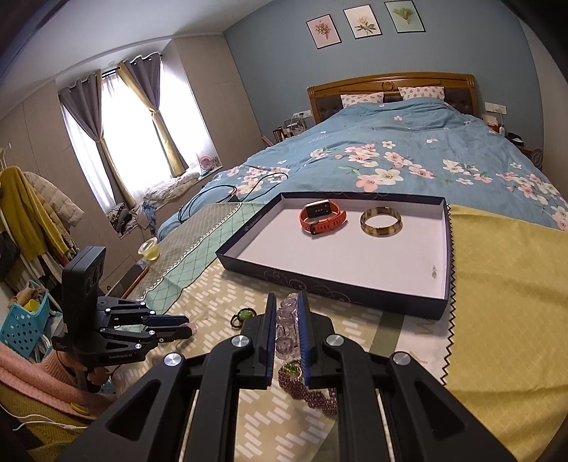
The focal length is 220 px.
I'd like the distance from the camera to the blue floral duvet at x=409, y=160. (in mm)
657 mm.
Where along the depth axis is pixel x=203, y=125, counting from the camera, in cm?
214.9 cm.
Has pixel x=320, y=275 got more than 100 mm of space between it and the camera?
Yes.
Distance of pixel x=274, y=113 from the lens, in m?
2.475 m.
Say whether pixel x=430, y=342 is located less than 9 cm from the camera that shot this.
No.
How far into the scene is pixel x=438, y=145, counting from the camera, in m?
0.737 m.
